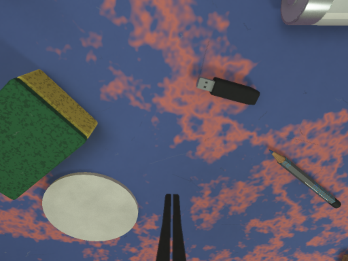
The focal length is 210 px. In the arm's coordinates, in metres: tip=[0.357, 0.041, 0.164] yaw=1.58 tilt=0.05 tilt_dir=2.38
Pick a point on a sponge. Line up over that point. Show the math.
Sponge: at (37, 130)
Going straight down, the gripper lands at: (169, 129)
Offset right in the image ≈ -0.092 m
Offset up in the image ≈ 0.015 m
Image right, in the arm's axes = (cos(yaw), sin(yaw)) = (cos(1.58), sin(1.58)) = (-0.009, 1.000)
Image up, in the arm's axes = (-sin(yaw), cos(yaw)) = (-1.000, -0.009)
Move = offset right · image right + offset up · image up = -0.092 · (-0.009, 1.000) + 0.015 · (-1.000, -0.009) = (-0.014, -0.092) m
New position = tip + move = (0.357, 0.041) + (-0.014, -0.092) = (0.343, -0.051) m
Distance to move = √((-0.014)² + (-0.092)²) = 0.093 m
Lined up before the move (within 0.02 m)? 0.093 ≥ 0.02, so no
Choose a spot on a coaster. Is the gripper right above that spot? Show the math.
Coaster: at (90, 206)
Going straight down, the gripper lands at: (169, 129)
Offset right in the image ≈ -0.082 m
Offset up in the image ≈ -0.089 m
Image right, in the arm's axes = (cos(yaw), sin(yaw)) = (cos(1.58), sin(1.58)) = (-0.009, 1.000)
Image up, in the arm's axes = (-sin(yaw), cos(yaw)) = (-1.000, -0.009)
Move = offset right · image right + offset up · image up = -0.082 · (-0.009, 1.000) + (-0.089) · (-1.000, -0.009) = (0.090, -0.081) m
New position = tip + move = (0.357, 0.041) + (0.090, -0.081) = (0.447, -0.040) m
Distance to move = √(0.090² + (-0.081)²) = 0.121 m
Lined up (within 0.02 m)? 0.121 ≥ 0.02, so no
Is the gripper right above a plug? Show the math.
Plug: at (229, 90)
Going straight down, the gripper lands at: (169, 129)
Offset right in the image ≈ 0.044 m
Offset up in the image ≈ 0.040 m
Image right, in the arm's axes = (cos(yaw), sin(yaw)) = (cos(1.58), sin(1.58)) = (-0.009, 1.000)
Image up, in the arm's axes = (-sin(yaw), cos(yaw)) = (-1.000, -0.009)
Move = offset right · image right + offset up · image up = 0.044 · (-0.009, 1.000) + 0.040 · (-1.000, -0.009) = (-0.040, 0.044) m
New position = tip + move = (0.357, 0.041) + (-0.040, 0.044) = (0.317, 0.085) m
Distance to move = √((-0.040)² + 0.044²) = 0.059 m
Lined up (within 0.02 m)? 0.059 ≥ 0.02, so no
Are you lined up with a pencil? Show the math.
Pencil: at (306, 179)
Going straight down, the gripper lands at: (169, 129)
Offset right in the image ≈ 0.134 m
Offset up in the image ≈ -0.050 m
Image right, in the arm's axes = (cos(yaw), sin(yaw)) = (cos(1.58), sin(1.58)) = (-0.009, 1.000)
Image up, in the arm's axes = (-sin(yaw), cos(yaw)) = (-1.000, -0.009)
Move = offset right · image right + offset up · image up = 0.134 · (-0.009, 1.000) + (-0.050) · (-1.000, -0.009) = (0.049, 0.134) m
New position = tip + move = (0.357, 0.041) + (0.049, 0.134) = (0.406, 0.175) m
Distance to move = √(0.049² + 0.134²) = 0.143 m
Lined up (within 0.02 m)? 0.143 ≥ 0.02, so no
